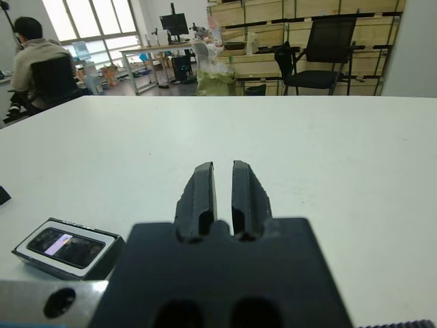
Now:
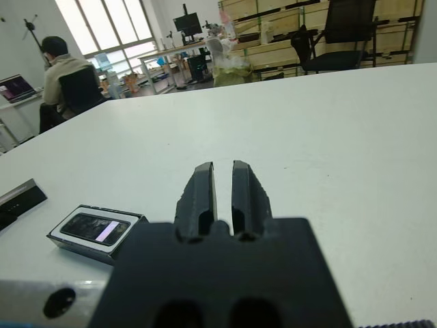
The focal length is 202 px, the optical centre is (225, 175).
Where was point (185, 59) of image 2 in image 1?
[169, 57]
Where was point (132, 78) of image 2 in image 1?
[111, 70]
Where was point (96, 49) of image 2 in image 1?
[75, 36]
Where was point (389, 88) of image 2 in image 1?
[363, 117]
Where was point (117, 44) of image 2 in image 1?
[98, 33]
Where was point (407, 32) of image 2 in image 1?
[380, 59]
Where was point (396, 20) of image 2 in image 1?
[371, 47]
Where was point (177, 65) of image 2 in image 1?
[160, 62]
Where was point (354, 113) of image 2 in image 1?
[332, 139]
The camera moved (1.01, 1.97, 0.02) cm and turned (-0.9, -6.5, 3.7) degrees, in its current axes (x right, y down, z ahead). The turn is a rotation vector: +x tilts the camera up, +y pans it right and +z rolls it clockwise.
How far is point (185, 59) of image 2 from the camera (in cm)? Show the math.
In image 1: (169, 57)
Lens distortion: small
Without the rotation = (169, 57) rotated by (0.9, 6.5, -3.7) degrees = (185, 59)
Shift in x = 185 − 185 = 0 px, too small to triangulate
Estimated depth ≈ 390.7 cm
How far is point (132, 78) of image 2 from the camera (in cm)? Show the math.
In image 1: (111, 70)
Lens distortion: small
Without the rotation = (111, 70) rotated by (0.9, 6.5, -3.7) degrees = (133, 79)
Shift in x = 133 − 132 = 1 px, too small to triangulate
Estimated depth ≈ 388.4 cm
